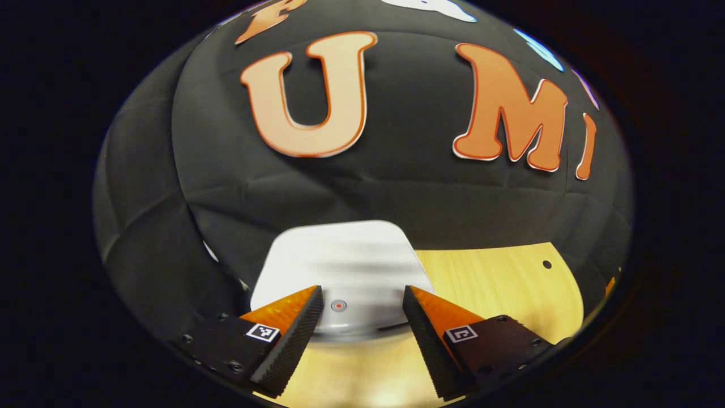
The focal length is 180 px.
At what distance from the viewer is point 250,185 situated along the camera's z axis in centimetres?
35.4

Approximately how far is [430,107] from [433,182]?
0.519 ft

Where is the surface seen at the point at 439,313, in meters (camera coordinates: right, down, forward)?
(0.049, 0.077, 0.089)

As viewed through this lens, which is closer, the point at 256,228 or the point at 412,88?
the point at 412,88

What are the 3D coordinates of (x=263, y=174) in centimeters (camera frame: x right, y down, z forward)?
(-20.9, -7.6, 33.8)

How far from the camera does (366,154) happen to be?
0.296 meters

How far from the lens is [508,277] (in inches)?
15.10

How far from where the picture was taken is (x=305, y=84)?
0.214 metres

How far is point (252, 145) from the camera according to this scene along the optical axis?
0.299 meters

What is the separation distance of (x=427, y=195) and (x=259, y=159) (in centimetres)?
35.5

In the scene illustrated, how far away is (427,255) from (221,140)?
653 millimetres

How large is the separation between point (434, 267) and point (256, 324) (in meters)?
0.507

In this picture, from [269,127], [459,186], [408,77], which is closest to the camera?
[408,77]

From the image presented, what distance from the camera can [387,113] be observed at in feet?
0.789

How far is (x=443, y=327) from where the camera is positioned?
0.072 m

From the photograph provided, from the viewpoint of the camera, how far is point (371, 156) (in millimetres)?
298

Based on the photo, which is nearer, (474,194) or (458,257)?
(474,194)

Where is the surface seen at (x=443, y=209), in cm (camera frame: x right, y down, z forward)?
(17.9, 0.7, 37.5)

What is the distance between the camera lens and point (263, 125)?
0.841 feet

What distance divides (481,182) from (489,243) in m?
0.294

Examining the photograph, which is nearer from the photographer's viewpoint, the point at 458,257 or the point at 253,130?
the point at 253,130

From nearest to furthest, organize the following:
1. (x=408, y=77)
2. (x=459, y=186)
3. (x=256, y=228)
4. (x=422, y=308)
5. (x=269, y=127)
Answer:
(x=422, y=308) → (x=408, y=77) → (x=269, y=127) → (x=459, y=186) → (x=256, y=228)

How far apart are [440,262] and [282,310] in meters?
0.504
